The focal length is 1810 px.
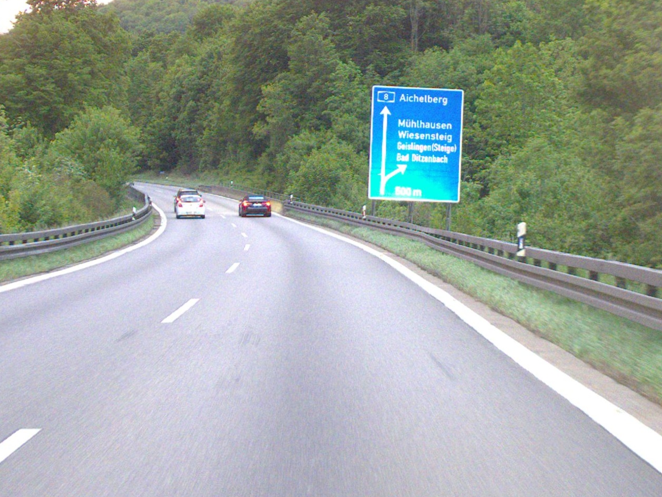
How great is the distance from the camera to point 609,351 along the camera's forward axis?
17823 millimetres

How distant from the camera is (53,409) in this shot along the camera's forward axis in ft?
46.4

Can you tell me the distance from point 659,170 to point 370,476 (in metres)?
36.4

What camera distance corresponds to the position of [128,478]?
10.4 meters

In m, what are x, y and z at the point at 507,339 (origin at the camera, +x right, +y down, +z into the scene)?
(2.07, 1.06, 21.22)

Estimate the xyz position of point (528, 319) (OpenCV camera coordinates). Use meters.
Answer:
(2.69, 0.97, 24.57)

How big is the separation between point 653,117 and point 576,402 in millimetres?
33333

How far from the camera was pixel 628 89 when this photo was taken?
48360 millimetres

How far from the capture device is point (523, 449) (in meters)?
11.8

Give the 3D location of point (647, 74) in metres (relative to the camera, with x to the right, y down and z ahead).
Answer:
(7.28, -3.97, 41.53)

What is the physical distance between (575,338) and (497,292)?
377 inches

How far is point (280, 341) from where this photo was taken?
69.7ft

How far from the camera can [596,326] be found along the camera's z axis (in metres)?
19.9

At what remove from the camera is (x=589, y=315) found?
2223 cm

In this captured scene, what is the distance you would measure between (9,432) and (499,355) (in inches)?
286

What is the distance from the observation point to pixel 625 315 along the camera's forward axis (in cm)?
2005
